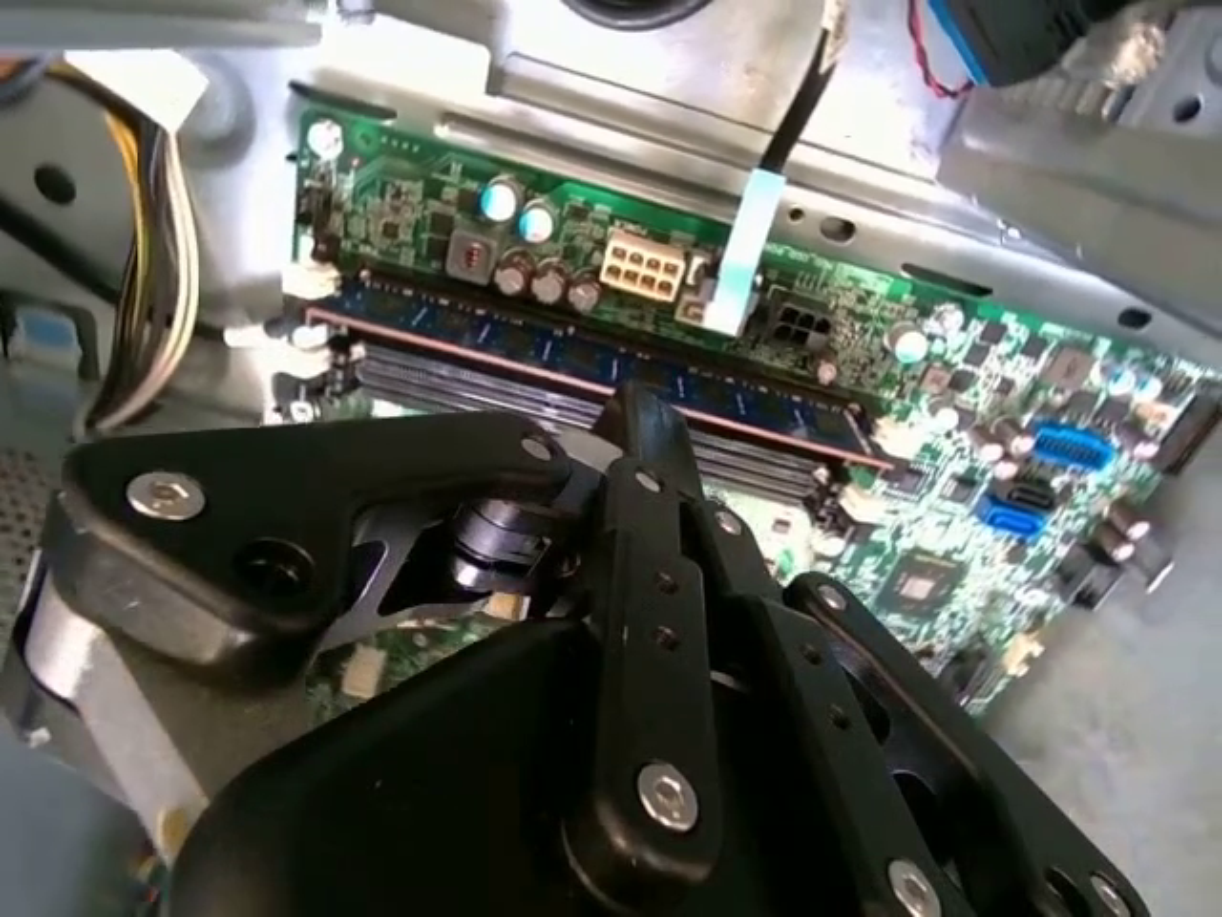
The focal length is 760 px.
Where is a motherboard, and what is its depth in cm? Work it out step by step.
Position in the image: (957, 453)
Endpoints: (312, 301), (1172, 564)
Size in pixels = √((1172 − 312)² + (564 − 301)²) = 899 px
Real size ≈ 23.6 cm
Distance = focal length × real size ÷ size in pixels = 760 × 23.6 ÷ 899 = 20.0 cm
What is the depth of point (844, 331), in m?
0.195
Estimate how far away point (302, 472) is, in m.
0.082
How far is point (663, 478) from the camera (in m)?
0.122
